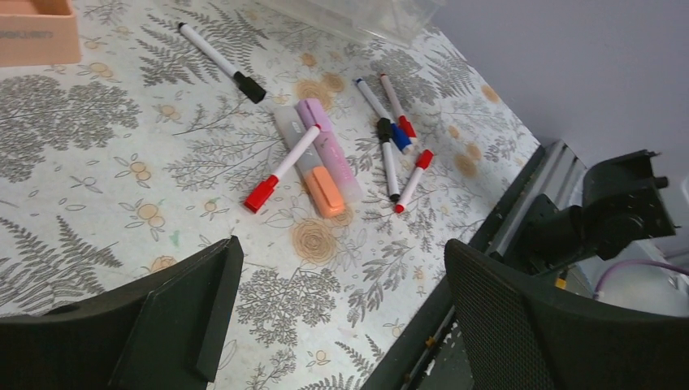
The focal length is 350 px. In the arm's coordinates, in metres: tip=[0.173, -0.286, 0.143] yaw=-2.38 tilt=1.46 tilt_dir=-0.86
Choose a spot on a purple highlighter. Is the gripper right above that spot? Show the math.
Purple highlighter: pixel (309, 109)
Going straight down, the gripper lands at: (253, 314)
Offset right in the picture: about 0.021 m
Offset up in the picture: about 0.200 m
Picture right, in the arm's axes = (cos(yaw), sin(yaw)) = (cos(-2.38), sin(-2.38)) = (-0.724, -0.690)
Picture up, in the arm's axes = (-sin(yaw), cos(yaw)) = (0.690, -0.724)
Move = offset right * picture right + offset up * picture up = 0.021 * (-0.724, -0.690) + 0.200 * (0.690, -0.724) = (0.123, -0.159) m
Goal = tip + move = (0.173, -0.286) + (0.123, -0.159) = (0.296, -0.445) m
Distance to move = sqrt(0.123^2 + (-0.159)^2) = 0.201 m
Lined up (within 0.02 m)? 0.201 >= 0.02, so no
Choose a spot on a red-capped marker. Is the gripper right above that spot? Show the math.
Red-capped marker: pixel (426, 156)
Going straight down, the gripper lands at: (253, 314)
Offset right in the picture: about 0.172 m
Offset up in the picture: about 0.202 m
Picture right, in the arm's axes = (cos(yaw), sin(yaw)) = (cos(-2.38), sin(-2.38)) = (-0.724, -0.690)
Picture up, in the arm's axes = (-sin(yaw), cos(yaw)) = (0.690, -0.724)
Move = offset right * picture right + offset up * picture up = 0.172 * (-0.724, -0.690) + 0.202 * (0.690, -0.724) = (0.015, -0.265) m
Goal = tip + move = (0.173, -0.286) + (0.015, -0.265) = (0.188, -0.551) m
Distance to move = sqrt(0.015^2 + (-0.265)^2) = 0.265 m
Lined up (within 0.02 m)? 0.265 >= 0.02, so no
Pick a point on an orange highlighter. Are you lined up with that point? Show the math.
Orange highlighter: pixel (322, 186)
Going straight down, the gripper lands at: (253, 314)
Offset right in the picture: about 0.039 m
Offset up in the picture: about 0.113 m
Picture right, in the arm's axes = (cos(yaw), sin(yaw)) = (cos(-2.38), sin(-2.38)) = (-0.724, -0.690)
Picture up, in the arm's axes = (-sin(yaw), cos(yaw)) = (0.690, -0.724)
Move = offset right * picture right + offset up * picture up = 0.039 * (-0.724, -0.690) + 0.113 * (0.690, -0.724) = (0.050, -0.109) m
Goal = tip + move = (0.173, -0.286) + (0.050, -0.109) = (0.223, -0.395) m
Distance to move = sqrt(0.050^2 + (-0.109)^2) = 0.120 m
Lined up (within 0.02 m)? 0.120 >= 0.02, so no
